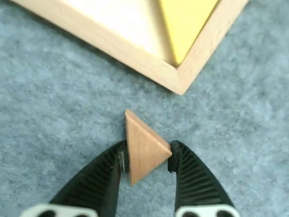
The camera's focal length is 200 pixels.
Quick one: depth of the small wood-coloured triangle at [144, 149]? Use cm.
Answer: Roughly 10.8 centimetres.
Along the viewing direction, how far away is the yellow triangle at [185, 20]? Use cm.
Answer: Its depth is about 8.5 centimetres.
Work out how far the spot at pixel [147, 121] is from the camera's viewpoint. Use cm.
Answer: About 11.3 centimetres.
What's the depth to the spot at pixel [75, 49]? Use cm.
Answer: About 9.8 centimetres from the camera.
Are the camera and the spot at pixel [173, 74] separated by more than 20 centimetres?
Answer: nope
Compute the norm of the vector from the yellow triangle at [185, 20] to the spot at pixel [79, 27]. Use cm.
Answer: 4.5 centimetres or so.
